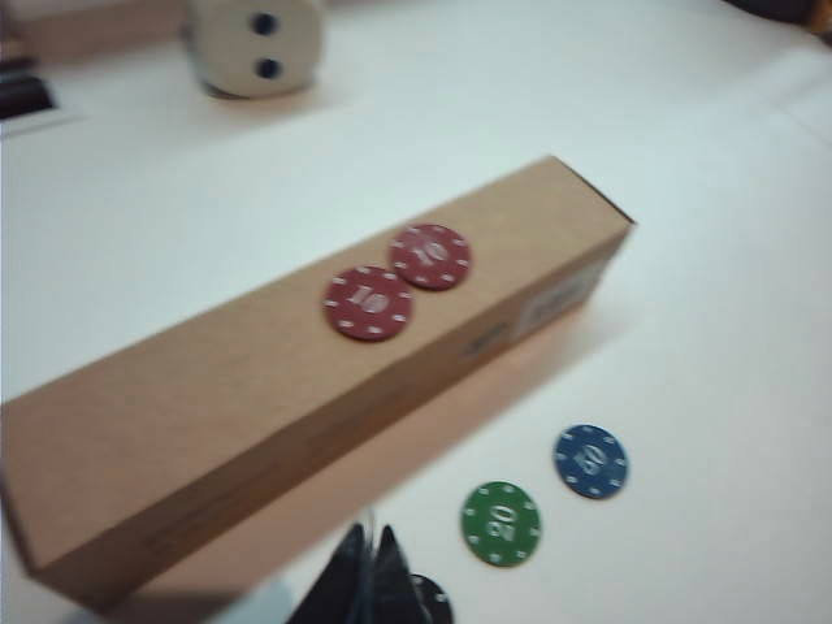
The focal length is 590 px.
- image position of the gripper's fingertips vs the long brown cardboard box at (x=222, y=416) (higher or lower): lower
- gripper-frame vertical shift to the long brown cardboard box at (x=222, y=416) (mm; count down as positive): 60
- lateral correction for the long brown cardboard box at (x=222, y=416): left
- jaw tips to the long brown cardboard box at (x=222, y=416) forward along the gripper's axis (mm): 107
